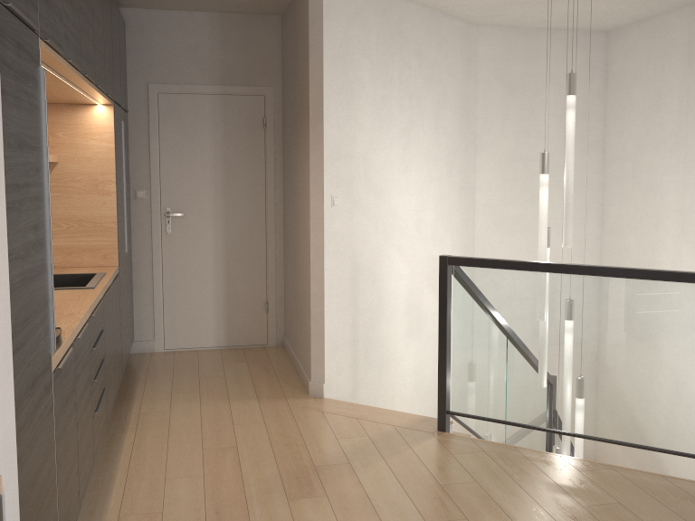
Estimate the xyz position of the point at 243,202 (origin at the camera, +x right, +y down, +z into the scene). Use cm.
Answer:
(-84, -48, 657)

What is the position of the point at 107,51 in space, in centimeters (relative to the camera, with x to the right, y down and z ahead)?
(-141, -123, 477)

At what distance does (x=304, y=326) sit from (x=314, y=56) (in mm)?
1809

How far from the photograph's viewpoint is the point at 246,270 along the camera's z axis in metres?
6.64

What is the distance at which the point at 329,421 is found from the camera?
4.74m

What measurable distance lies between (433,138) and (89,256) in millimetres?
2705

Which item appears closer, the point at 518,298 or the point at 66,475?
the point at 66,475

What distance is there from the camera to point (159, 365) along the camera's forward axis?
6.11 metres

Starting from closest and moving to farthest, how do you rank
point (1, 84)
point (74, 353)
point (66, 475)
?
point (1, 84) < point (66, 475) < point (74, 353)

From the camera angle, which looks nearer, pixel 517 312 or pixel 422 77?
pixel 517 312

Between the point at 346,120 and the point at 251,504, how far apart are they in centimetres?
260

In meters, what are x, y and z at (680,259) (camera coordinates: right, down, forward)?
(2.55, -0.01, 6.04)

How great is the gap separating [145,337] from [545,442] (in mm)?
3247

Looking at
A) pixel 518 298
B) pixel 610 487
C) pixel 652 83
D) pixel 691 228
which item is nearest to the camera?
pixel 610 487

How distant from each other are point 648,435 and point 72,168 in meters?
3.72

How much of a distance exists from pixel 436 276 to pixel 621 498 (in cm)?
304

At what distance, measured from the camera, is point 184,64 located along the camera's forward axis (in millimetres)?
6360

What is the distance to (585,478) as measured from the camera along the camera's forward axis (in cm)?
383

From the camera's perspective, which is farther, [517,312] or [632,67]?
[632,67]

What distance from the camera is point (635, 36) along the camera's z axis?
6.56 metres

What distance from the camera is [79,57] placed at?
11.6ft

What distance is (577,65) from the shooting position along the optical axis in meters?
6.99

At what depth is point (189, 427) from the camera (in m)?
4.67
